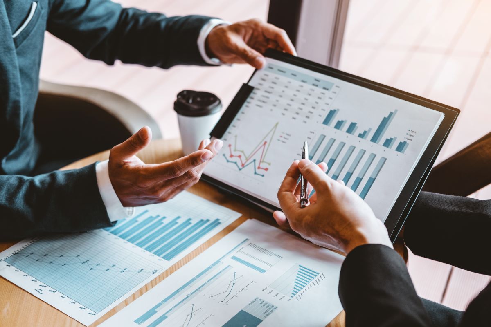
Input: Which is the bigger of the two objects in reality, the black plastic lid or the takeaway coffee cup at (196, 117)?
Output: The takeaway coffee cup comes out bigger.
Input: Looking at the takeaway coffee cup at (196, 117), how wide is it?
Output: I'd say 7.9 cm.
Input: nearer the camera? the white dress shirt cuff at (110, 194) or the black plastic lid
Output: The white dress shirt cuff is nearer.
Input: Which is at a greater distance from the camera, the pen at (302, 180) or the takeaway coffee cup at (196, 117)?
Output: My answer is the takeaway coffee cup.
